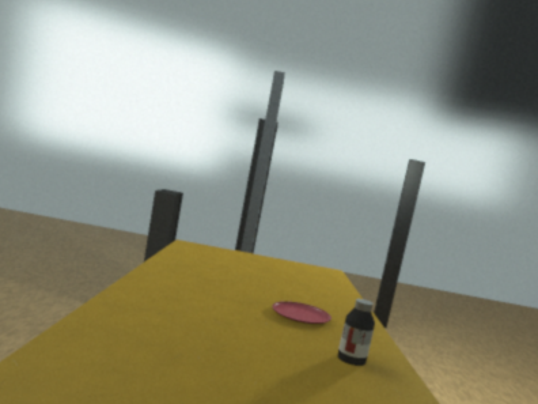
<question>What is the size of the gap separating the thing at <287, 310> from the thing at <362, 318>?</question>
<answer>12.0 centimetres</answer>
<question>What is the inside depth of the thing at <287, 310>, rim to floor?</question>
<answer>0.9 centimetres</answer>
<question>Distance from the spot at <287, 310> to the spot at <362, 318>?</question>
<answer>26.6 centimetres</answer>
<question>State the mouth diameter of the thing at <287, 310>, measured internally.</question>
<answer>12.8 centimetres</answer>
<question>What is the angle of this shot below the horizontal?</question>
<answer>4°</answer>
